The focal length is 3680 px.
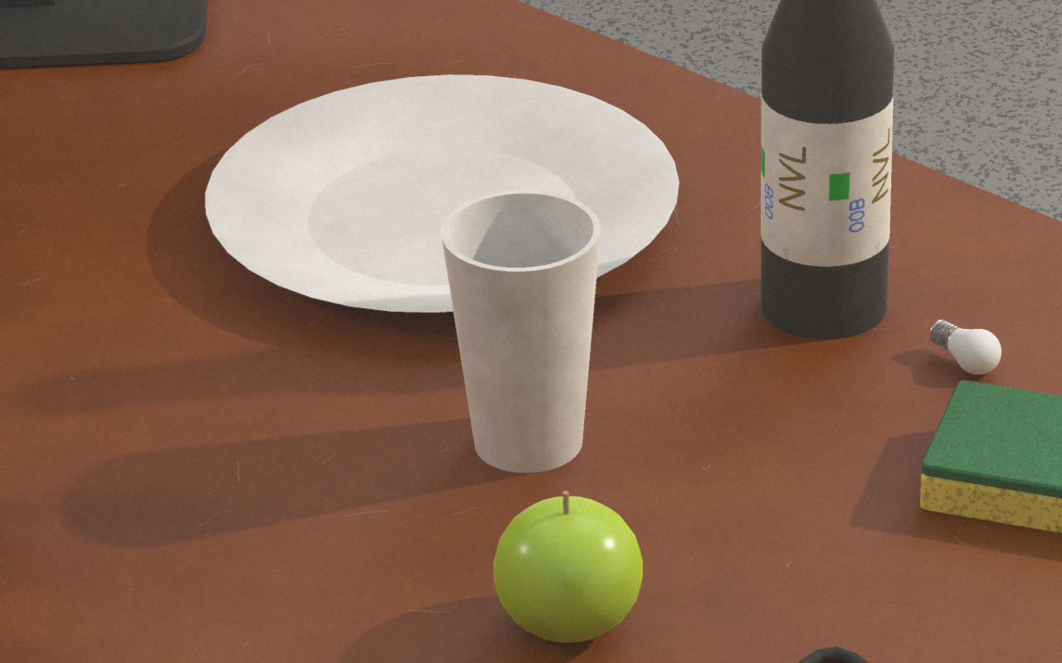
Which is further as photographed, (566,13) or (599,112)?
(566,13)

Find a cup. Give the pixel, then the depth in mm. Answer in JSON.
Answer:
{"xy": [523, 321], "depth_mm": 1581}

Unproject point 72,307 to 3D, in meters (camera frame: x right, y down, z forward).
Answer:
(-0.219, -0.011, 1.762)

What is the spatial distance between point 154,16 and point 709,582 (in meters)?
0.588

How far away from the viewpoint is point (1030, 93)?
3435mm

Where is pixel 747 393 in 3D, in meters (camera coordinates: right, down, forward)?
(0.099, 0.028, 1.682)

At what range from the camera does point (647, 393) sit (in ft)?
5.527

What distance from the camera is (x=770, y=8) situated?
359.6 cm

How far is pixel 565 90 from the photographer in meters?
1.890

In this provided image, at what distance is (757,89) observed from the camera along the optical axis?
136.09 inches

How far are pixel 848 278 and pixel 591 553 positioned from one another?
267 mm

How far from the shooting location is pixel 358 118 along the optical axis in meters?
1.885

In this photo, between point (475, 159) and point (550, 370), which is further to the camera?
point (475, 159)

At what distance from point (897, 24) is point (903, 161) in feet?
5.652

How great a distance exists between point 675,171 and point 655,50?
1.724 meters

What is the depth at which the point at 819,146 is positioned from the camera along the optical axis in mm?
1664

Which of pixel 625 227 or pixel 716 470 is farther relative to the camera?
pixel 625 227

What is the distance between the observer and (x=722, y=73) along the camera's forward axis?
3486 mm
